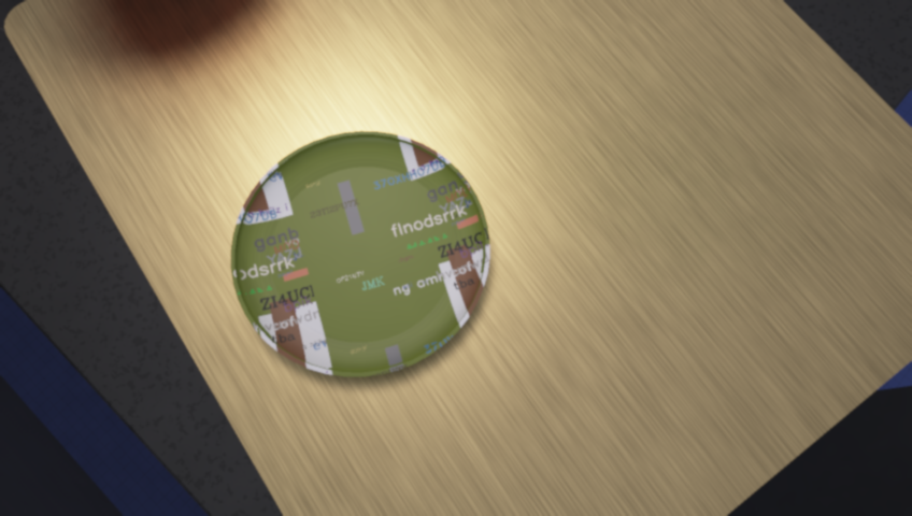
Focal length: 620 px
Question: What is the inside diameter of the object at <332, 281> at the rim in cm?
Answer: approximately 14 centimetres

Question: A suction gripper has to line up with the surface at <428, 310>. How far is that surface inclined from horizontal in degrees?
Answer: approximately 3 degrees

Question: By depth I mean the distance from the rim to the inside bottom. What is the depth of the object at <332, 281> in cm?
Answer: approximately 1 centimetre

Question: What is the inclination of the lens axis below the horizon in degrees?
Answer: approximately 73 degrees

